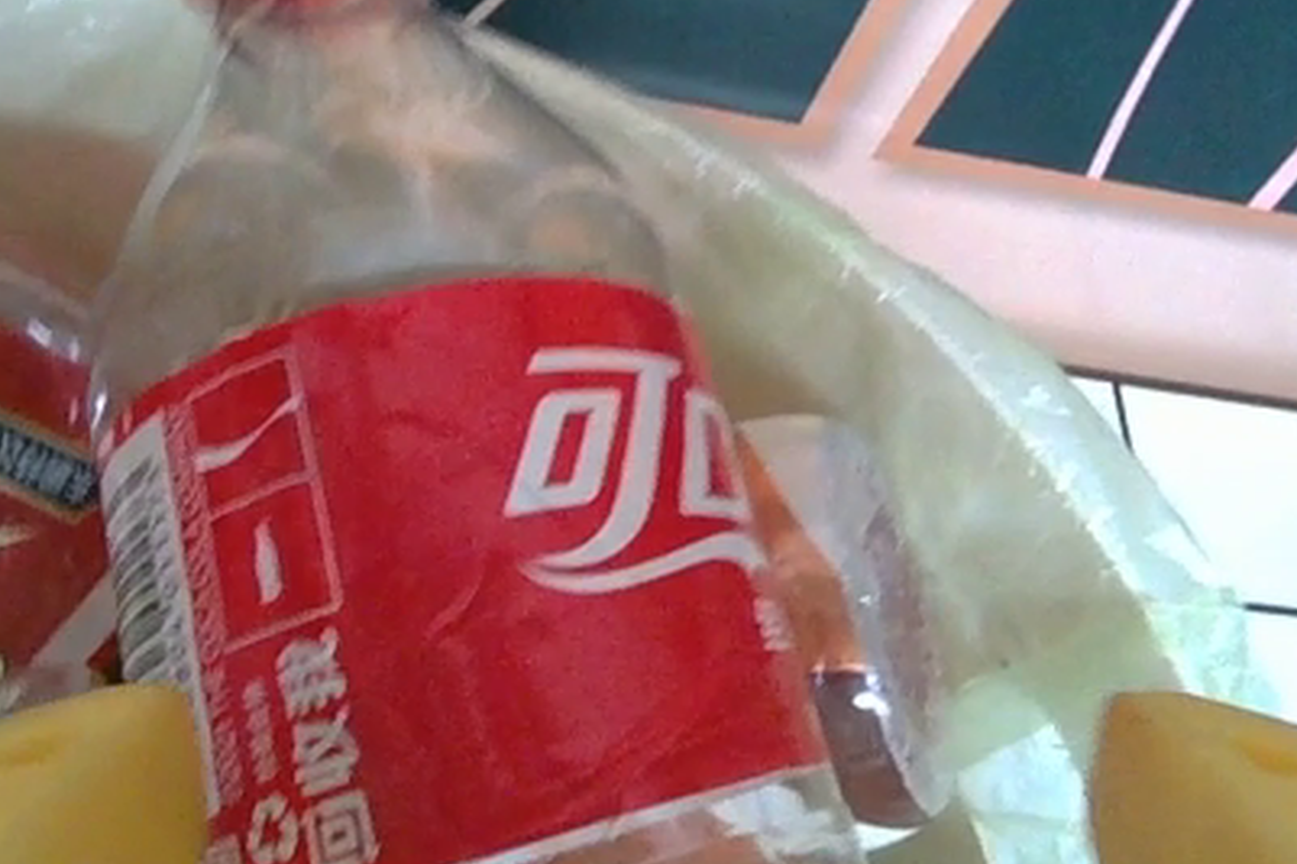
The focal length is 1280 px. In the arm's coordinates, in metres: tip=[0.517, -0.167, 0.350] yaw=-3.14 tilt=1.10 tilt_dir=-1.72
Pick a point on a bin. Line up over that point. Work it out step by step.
Bin: pixel (11, 82)
Spot straight below the gripper: (626, 770)
Offset right in the picture ≈ -0.076 m
Offset up in the picture ≈ 0.099 m
Picture right, in the arm's axes = (cos(yaw), sin(yaw)) = (cos(-3.14), sin(-3.14)) = (-1.000, -0.002)
Picture up, in the arm's axes = (-sin(yaw), cos(yaw)) = (0.002, -1.000)
Move = offset right · picture right + offset up · picture up = -0.076 · (-1.000, -0.002) + 0.099 · (0.002, -1.000) = (0.076, -0.099) m
Goal = tip + move = (0.517, -0.167) + (0.076, -0.099) = (0.593, -0.266) m
Length of the move = √(0.076² + (-0.099)²) = 0.125 m
Lined up before the move (within 0.02 m)? 0.125 ≥ 0.02, so no
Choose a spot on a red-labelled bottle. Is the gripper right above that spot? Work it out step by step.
Red-labelled bottle: pixel (435, 545)
Spot straight below the gripper: (626, 770)
Offset right in the picture ≈ -0.016 m
Offset up in the picture ≈ 0.016 m
Picture right, in the arm's axes = (cos(yaw), sin(yaw)) = (cos(-3.14), sin(-3.14)) = (-1.000, -0.002)
Picture up, in the arm's axes = (-sin(yaw), cos(yaw)) = (0.002, -1.000)
Move = offset right · picture right + offset up · picture up = -0.016 · (-1.000, -0.002) + 0.016 · (0.002, -1.000) = (0.016, -0.016) m
Goal = tip + move = (0.517, -0.167) + (0.016, -0.016) = (0.533, -0.183) m
Length of the move = √(0.016² + (-0.016)²) = 0.023 m
Lined up (within 0.02 m)? 0.023 ≥ 0.02, so no
